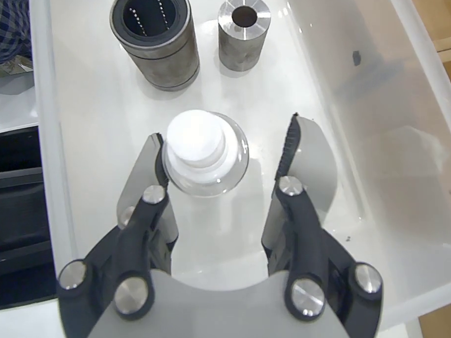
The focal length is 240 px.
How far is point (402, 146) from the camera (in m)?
0.139
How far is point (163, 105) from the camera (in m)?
0.208
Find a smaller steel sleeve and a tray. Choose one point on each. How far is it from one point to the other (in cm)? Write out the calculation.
Smaller steel sleeve: at (242, 31), depth: about 16.6 cm
Tray: at (415, 91), depth: about 12.0 cm
Offset in the image plane: about 10.3 cm
Depth offset = 16.6 - 12.0 = 4.6 cm
Total distance = sqrt(offset in the image plane^2 + depth offset^2) = sqrt(10.3^2 + 4.6^2) = 11.3 cm
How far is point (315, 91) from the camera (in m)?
0.212
